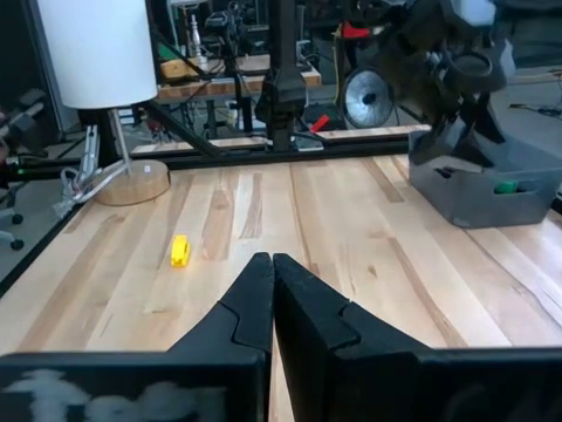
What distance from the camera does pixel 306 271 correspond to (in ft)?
0.307

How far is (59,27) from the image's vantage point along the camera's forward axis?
513 mm

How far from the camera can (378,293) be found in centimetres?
42.3

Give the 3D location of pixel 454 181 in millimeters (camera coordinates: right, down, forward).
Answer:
(219, -38, 506)

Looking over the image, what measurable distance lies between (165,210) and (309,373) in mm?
577

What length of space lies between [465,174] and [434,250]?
10.0 centimetres

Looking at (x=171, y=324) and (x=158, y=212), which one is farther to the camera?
(x=158, y=212)

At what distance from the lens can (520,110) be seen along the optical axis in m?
3.617

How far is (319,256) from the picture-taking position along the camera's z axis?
19.14 inches

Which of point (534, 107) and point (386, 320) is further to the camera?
point (534, 107)

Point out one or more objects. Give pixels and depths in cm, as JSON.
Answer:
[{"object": "grey bin", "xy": [479, 197], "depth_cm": 50.5}]

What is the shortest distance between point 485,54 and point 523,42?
4.768m

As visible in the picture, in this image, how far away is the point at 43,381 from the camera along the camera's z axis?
0.032 meters

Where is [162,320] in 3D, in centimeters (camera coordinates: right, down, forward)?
(-12.6, 11.6, 39.2)

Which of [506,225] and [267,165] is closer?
[506,225]

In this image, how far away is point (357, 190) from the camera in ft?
2.135

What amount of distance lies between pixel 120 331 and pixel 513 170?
1.891ft

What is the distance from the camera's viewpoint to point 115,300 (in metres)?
0.420
